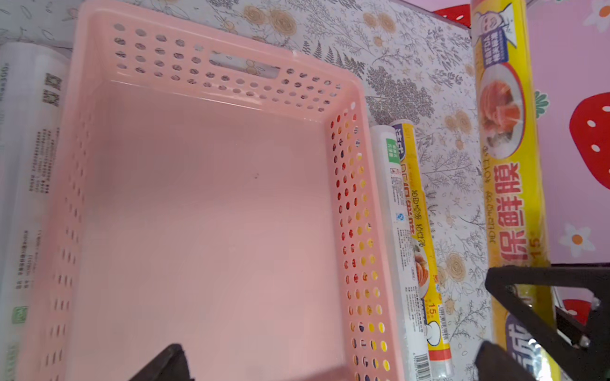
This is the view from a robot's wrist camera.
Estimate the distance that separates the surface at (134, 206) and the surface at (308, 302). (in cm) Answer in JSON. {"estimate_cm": 18.4}
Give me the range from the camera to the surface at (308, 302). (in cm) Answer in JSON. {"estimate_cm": 33.2}
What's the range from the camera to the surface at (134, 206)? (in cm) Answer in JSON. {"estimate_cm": 29.3}
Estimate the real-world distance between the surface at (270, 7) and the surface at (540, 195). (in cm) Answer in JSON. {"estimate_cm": 38.5}
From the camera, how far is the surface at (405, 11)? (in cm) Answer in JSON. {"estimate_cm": 55.9}
